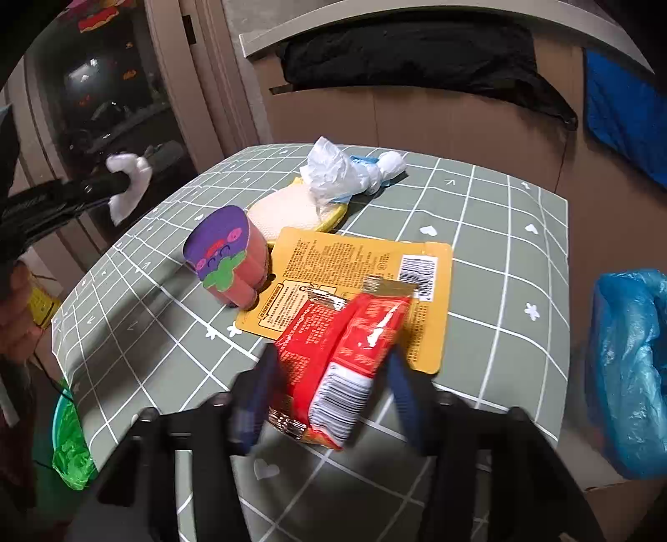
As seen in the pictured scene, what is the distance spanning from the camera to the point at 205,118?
0.670 meters

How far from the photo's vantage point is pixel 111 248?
33.4cm

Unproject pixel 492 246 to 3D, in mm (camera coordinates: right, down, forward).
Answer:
(131, -30, 178)

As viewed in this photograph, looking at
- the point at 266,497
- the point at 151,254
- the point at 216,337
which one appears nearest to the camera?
the point at 266,497

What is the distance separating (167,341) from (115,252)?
28.9 cm

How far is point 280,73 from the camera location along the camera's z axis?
598 mm

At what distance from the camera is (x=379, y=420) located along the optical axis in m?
0.118

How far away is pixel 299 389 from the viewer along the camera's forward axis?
0.103m

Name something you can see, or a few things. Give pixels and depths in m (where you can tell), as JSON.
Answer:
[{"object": "yellow packet", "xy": [354, 267], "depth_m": 0.180}, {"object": "red snack wrapper", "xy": [342, 359], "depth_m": 0.101}, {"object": "green-lined bin", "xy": [69, 442]}, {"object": "blue bag", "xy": [630, 367]}, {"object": "pale sponge", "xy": [284, 213], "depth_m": 0.237}]

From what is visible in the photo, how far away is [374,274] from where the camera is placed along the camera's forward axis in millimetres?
173

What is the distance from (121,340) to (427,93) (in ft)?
2.055

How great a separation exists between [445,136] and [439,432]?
54.5cm

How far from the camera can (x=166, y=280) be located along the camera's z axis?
0.747 ft

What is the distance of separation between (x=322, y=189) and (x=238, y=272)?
0.107 metres

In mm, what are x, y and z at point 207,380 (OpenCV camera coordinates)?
(-83, 65, 148)

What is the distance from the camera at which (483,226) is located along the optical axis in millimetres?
195

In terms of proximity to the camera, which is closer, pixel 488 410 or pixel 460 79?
pixel 488 410

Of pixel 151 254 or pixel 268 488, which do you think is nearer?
pixel 268 488
